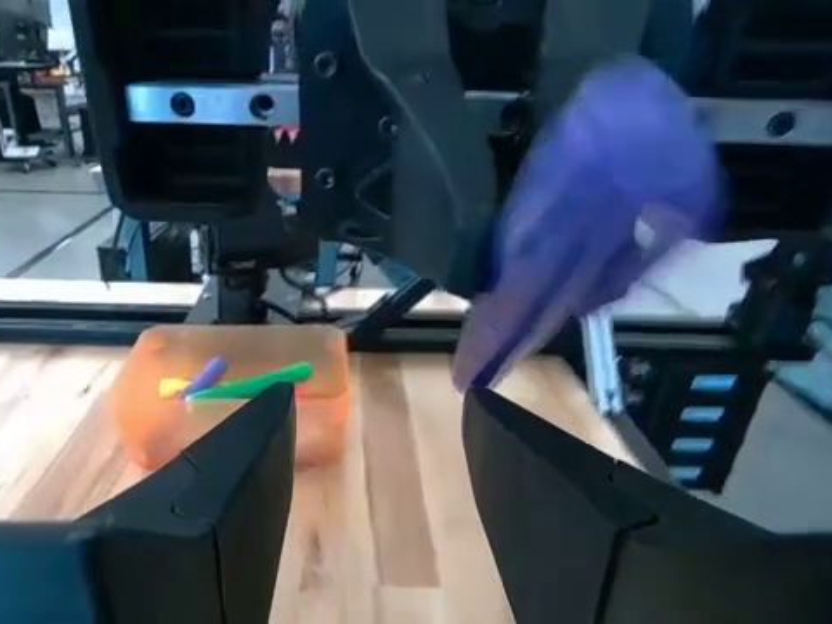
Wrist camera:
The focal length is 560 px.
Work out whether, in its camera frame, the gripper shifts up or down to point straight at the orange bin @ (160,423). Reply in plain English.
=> Go down.
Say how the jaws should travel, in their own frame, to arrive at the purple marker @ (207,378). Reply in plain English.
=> It's 12.7 centimeters to the left, 16.2 centimeters down and 34.5 centimeters forward in the gripper's frame.
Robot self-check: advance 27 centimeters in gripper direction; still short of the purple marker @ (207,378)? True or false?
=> True
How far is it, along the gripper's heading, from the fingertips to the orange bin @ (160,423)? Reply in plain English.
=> That'd be 27.8 centimeters.
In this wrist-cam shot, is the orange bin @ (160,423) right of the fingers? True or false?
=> False
